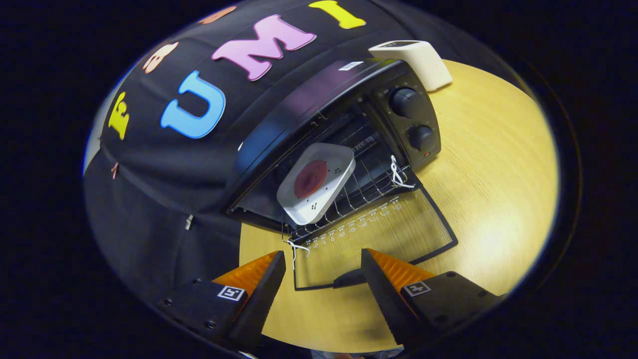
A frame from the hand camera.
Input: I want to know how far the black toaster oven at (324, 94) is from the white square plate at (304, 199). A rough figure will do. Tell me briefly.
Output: Close to 19 cm.
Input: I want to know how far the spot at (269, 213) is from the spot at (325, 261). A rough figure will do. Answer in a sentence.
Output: That's roughly 15 cm.
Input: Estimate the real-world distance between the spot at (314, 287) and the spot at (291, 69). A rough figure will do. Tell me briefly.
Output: Around 84 cm, point to point.
